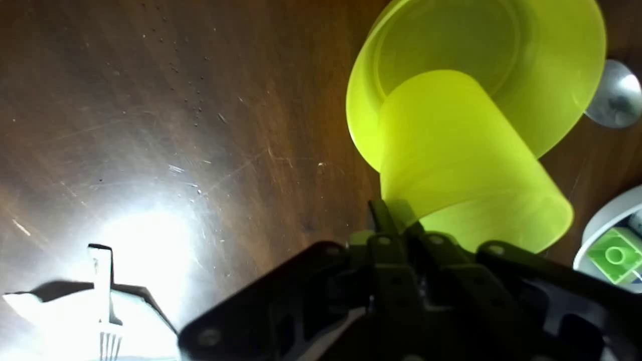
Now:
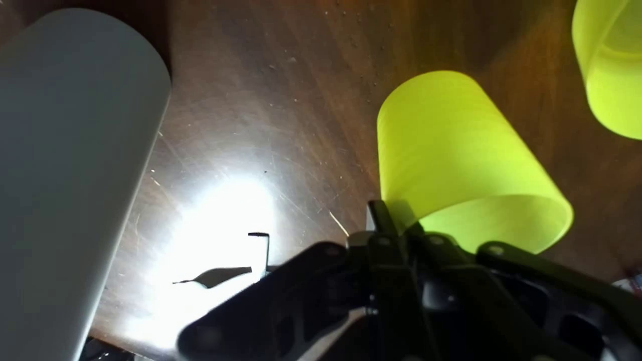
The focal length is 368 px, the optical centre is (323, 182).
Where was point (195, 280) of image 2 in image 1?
[32, 291]
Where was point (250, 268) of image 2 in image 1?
[92, 285]
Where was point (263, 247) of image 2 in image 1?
[107, 262]
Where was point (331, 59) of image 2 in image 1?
[154, 79]
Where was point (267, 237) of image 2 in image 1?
[109, 251]
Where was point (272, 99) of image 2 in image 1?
[100, 108]
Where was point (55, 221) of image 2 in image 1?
out of view
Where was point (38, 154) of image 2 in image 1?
out of view
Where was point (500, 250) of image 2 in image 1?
on the gripper
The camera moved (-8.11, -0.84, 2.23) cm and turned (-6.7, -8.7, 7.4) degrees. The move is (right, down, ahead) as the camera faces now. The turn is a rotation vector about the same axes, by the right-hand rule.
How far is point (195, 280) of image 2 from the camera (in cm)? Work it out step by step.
In image 1: (32, 291)
Lens distortion: small
Corrected for the turn = (32, 291) rotated by (6.7, 8.7, -7.4) degrees = (132, 266)
Disparity in x = 132 - 195 = -63 px
Pixels from centre = 132 - 323 = -191 px
Depth = (focal length * move right - pixels from centre * move ahead) / disparity = (368 * (-8.11) - (-191) * 2.23) / (-63) = (-2984.48 - (-425.93)) / (-63) = -2558.55 / (-63) = 40.6 cm
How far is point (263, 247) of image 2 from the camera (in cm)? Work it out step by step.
In image 1: (107, 262)
Lens distortion: small
Corrected for the turn = (107, 262) rotated by (6.7, 8.7, -7.4) degrees = (188, 235)
Disparity in x = 188 - 263 = -75 px
Pixels from centre = 188 - 323 = -135 px
Depth = (focal length * move right - pixels from centre * move ahead) / disparity = (368 * (-8.11) - (-135) * 2.23) / (-75) = (-2984.48 - (-301.05)) / (-75) = -2683.43 / (-75) = 35.8 cm
